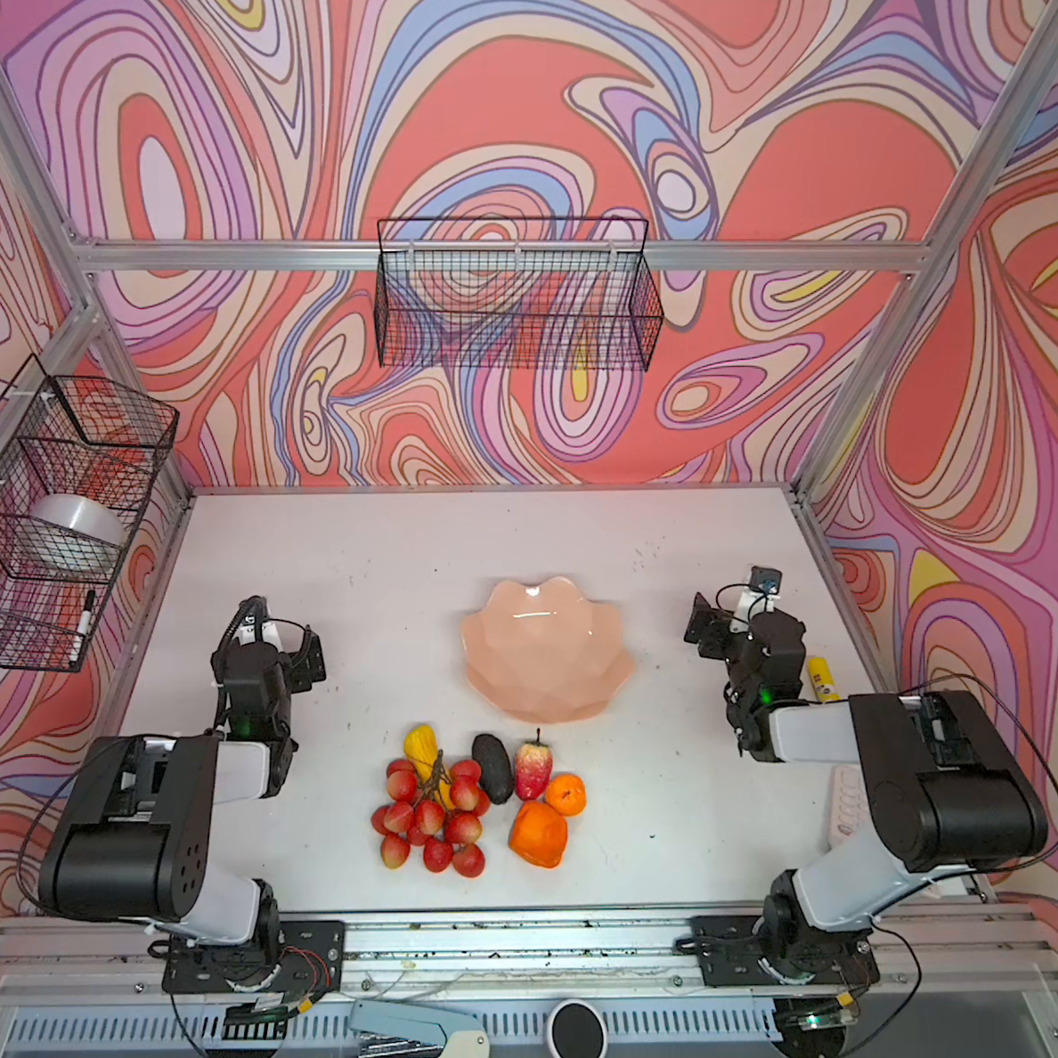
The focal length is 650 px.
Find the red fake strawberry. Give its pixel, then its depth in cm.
(533, 761), 85.3 cm
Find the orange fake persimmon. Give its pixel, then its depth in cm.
(539, 829), 78.3 cm
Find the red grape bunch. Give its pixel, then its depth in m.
(417, 813), 0.791 m
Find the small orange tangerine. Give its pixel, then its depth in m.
(565, 793), 0.832 m
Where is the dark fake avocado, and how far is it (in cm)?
(497, 775), 84.5 cm
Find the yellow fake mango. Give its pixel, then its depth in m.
(421, 744), 0.871 m
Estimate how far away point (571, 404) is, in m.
1.15
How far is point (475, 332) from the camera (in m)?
1.04
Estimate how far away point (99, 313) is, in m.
0.96
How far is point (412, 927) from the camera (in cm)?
77.6
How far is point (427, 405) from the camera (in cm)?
115.5
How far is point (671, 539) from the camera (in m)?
1.17
